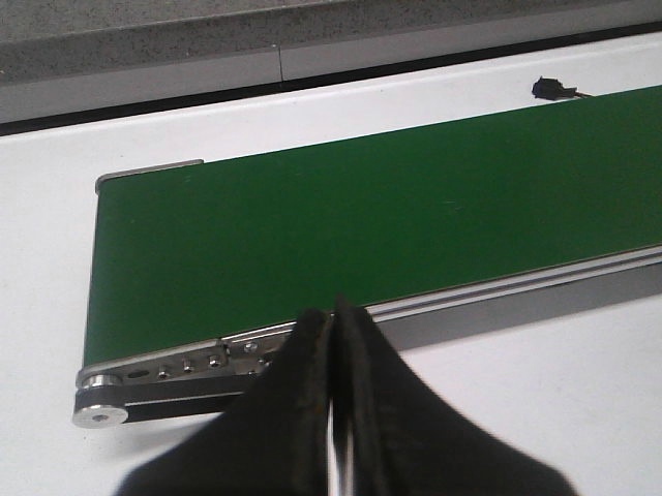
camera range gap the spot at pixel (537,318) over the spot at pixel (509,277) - 5.3 cm.
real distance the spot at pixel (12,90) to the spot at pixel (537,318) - 50.7 cm.
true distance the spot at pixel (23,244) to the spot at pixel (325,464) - 44.0 cm.
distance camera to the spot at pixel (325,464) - 7.0 cm.
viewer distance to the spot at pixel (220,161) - 38.8 cm.
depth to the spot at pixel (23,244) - 42.7 cm.
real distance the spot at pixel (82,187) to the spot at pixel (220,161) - 16.6 cm.
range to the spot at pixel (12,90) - 48.8 cm.
